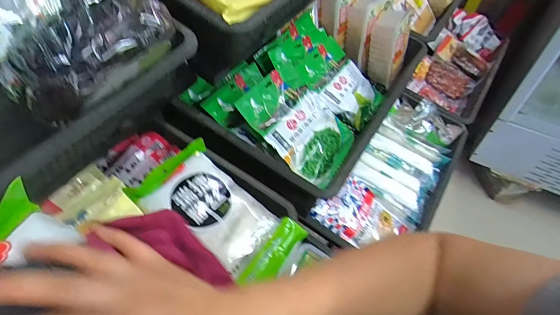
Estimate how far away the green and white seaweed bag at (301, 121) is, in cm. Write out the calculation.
Opposite edges: (255, 85), (336, 173)
True size ≈ 24.0 cm
Apparent size = √((336 − 255)² + (173 − 85)²) = 120 px
Focal length ≈ 330 px
Depth = focal length × true size / apparent size = 330 × 24.0 / 120 = 66.0 cm
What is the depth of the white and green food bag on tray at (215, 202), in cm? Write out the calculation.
Opposite edges: (156, 167), (279, 276)
True size ≈ 26.1 cm
Apparent size = √((279 − 156)² + (276 − 167)²) = 164 px
Depth = focal length × true size / apparent size = 330 × 26.1 / 164 = 52.5 cm
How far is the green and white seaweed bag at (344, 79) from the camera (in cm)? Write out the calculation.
Opposite edges: (312, 54), (369, 120)
True size ≈ 21.4 cm
Apparent size = √((369 − 312)² + (120 − 54)²) = 87 px
Depth = focal length × true size / apparent size = 330 × 21.4 / 87 = 81.2 cm
